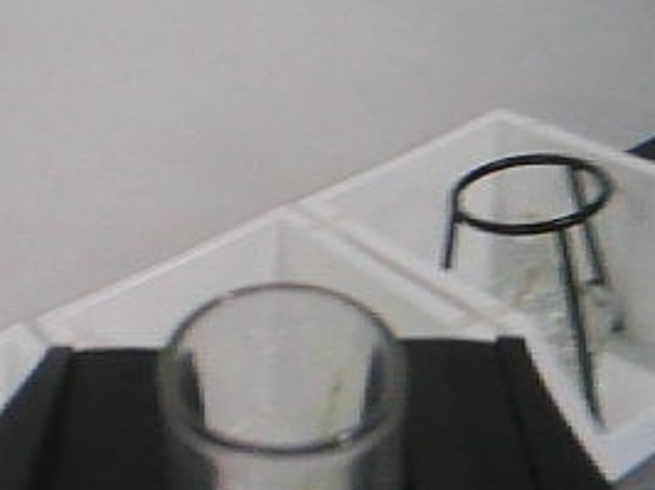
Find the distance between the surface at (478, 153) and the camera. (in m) It's about 0.748 m away.
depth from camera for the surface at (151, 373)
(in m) It's roughly 0.113 m from the lens.
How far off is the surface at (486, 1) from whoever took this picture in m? It's 0.804 m away.
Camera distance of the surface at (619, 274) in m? The depth is 0.704 m.
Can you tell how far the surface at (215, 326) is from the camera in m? It's roughly 0.107 m from the lens.
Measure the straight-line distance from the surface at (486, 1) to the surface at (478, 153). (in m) My estimate is 0.121 m.
